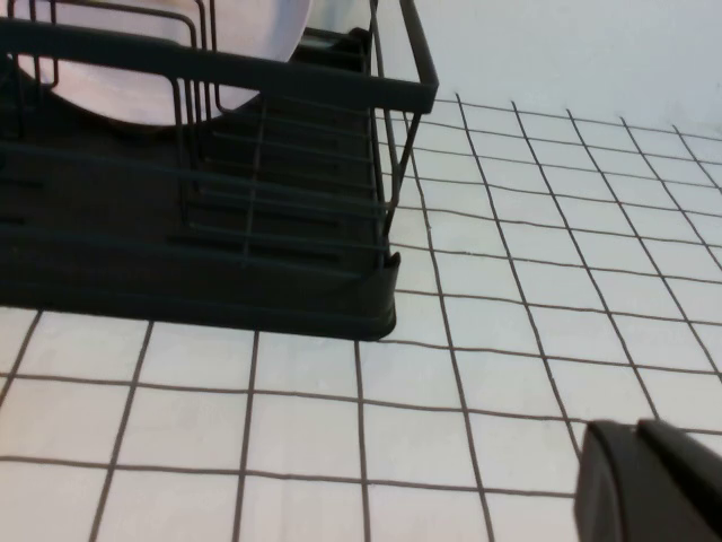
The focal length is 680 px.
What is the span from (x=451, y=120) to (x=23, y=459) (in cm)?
39.6

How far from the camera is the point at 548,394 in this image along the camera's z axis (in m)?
0.343

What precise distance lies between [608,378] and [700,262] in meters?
0.155

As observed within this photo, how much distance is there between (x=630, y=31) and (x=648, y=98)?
0.232 ft

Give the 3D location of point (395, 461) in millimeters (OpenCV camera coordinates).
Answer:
(19, 79, 295)

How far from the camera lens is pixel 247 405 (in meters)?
0.300

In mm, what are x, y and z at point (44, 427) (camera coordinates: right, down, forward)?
(-123, 60, 276)

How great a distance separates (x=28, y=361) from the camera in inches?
11.68

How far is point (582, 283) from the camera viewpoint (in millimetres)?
417

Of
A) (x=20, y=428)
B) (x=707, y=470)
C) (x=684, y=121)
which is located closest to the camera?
(x=707, y=470)

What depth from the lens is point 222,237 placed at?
1.183 feet

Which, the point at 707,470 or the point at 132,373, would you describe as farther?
the point at 132,373

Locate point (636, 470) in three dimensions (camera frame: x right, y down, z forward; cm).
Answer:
(3.9, 2.6, 9.4)

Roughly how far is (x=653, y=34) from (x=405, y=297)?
1.135 ft

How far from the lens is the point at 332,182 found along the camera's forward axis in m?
0.422

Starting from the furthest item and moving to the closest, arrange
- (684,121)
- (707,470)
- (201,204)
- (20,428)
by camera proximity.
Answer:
(684,121)
(201,204)
(20,428)
(707,470)

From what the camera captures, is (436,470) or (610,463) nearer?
(610,463)

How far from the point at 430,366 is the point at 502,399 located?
0.125ft

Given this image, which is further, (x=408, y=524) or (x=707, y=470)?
(x=408, y=524)

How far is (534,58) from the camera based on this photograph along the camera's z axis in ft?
1.823

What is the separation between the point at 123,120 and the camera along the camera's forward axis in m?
0.412

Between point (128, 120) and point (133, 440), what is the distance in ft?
0.703

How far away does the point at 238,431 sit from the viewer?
29.0 centimetres
